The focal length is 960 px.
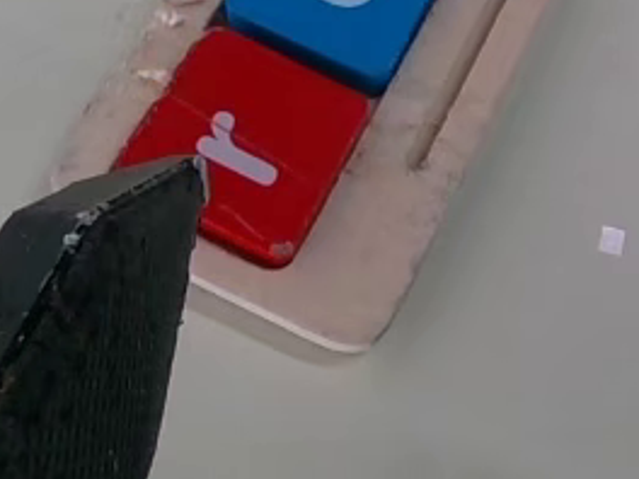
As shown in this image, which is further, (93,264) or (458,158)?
(458,158)

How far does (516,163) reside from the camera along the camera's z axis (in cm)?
16.6

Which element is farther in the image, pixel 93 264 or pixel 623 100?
pixel 623 100

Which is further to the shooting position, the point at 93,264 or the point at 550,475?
the point at 550,475

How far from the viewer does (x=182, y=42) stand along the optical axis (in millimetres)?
165

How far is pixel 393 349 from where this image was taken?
0.156m

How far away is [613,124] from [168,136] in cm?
7.8

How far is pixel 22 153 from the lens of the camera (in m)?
0.161

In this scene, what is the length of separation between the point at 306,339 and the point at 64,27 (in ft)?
0.223

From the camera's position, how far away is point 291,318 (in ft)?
0.507

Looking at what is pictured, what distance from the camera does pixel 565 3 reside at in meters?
0.175

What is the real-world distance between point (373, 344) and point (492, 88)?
0.162 feet

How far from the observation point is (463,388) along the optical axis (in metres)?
0.155

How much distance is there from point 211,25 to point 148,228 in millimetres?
85

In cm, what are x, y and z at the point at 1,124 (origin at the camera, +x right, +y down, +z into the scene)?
(-5.1, -1.9, 16.2)

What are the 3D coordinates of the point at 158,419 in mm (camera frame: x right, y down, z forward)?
(-15, 16, 94)

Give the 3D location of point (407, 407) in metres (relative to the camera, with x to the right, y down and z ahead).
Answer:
(0.014, 0.026, 0.154)

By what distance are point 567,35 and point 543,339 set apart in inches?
2.28

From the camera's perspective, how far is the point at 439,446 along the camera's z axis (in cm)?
15.2

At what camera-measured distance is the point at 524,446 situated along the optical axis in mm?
153

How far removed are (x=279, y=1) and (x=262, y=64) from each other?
0.012m
